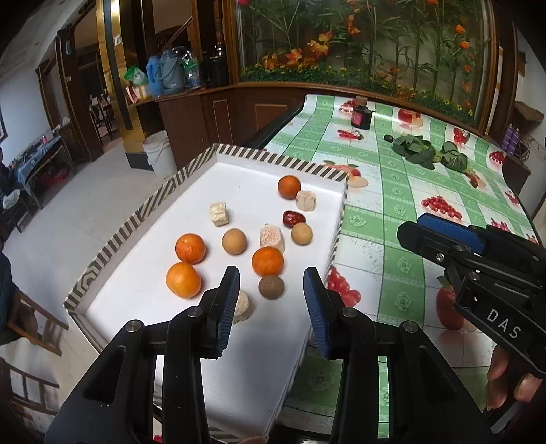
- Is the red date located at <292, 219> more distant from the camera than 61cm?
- nope
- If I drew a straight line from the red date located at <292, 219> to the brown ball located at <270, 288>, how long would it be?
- 9.1cm
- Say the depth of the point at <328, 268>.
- 20.1cm
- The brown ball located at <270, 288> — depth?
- 18.1cm
